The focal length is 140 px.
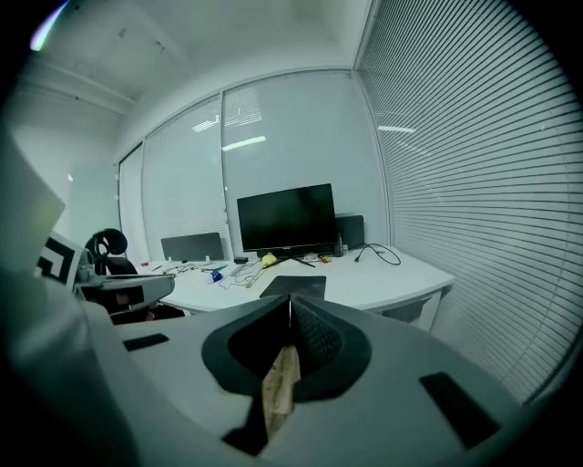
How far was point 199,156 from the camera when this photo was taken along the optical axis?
1007mm

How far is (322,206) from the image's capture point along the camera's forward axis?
2.570 feet

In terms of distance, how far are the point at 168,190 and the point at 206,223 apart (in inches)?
24.98

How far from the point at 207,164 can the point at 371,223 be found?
4.696 ft

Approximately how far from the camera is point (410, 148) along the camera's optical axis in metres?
0.573

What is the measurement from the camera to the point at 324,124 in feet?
2.937

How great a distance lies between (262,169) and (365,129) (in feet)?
2.881

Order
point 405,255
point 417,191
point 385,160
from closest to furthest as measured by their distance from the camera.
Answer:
point 417,191 < point 405,255 < point 385,160

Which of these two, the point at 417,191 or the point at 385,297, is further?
the point at 417,191

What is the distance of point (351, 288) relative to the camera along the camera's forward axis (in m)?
0.508

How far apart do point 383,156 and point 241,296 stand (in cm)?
127.8

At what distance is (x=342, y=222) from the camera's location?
36.44 inches

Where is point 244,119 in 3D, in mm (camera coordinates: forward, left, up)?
(939, 412, 952)

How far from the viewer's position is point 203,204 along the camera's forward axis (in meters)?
1.052

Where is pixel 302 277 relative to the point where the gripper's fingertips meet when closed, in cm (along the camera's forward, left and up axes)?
(54.7, -5.5, -17.6)

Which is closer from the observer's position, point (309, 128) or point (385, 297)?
point (385, 297)

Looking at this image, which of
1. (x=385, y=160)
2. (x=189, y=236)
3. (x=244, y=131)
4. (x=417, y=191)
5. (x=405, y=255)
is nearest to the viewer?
(x=417, y=191)

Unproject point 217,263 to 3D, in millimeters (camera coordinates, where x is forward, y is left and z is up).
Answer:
(1016, 615, -259)

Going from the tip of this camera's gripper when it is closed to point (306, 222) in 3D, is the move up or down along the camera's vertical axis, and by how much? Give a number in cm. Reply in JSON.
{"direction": "up", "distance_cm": 10.7}

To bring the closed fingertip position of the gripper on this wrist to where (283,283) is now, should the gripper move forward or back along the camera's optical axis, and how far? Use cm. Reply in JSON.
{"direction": "forward", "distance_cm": 51.5}

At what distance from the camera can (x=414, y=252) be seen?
67.8 cm

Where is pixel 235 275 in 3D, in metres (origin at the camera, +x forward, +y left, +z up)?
(0.758, 0.342, -0.259)

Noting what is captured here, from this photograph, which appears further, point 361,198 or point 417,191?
point 361,198

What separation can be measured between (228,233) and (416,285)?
121.2 centimetres

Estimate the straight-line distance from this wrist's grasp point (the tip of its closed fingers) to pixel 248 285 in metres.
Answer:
0.587

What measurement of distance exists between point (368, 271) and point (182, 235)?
1530 mm

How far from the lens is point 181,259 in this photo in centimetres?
110.0
